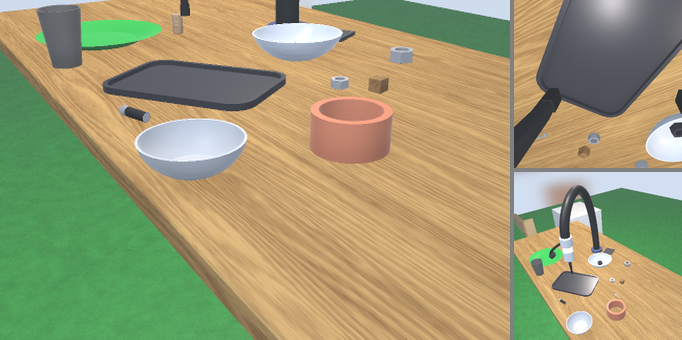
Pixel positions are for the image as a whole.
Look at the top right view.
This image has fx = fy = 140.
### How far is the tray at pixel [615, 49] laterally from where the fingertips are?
0.2 inches left

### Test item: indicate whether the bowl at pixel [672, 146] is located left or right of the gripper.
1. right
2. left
1.

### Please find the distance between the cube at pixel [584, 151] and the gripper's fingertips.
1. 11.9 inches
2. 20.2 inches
1.

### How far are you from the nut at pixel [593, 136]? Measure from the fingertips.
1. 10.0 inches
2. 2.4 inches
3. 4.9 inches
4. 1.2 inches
1.

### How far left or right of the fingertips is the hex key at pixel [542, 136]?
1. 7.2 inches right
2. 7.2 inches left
2.

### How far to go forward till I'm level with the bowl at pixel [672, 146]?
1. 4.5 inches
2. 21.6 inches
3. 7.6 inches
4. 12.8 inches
1.

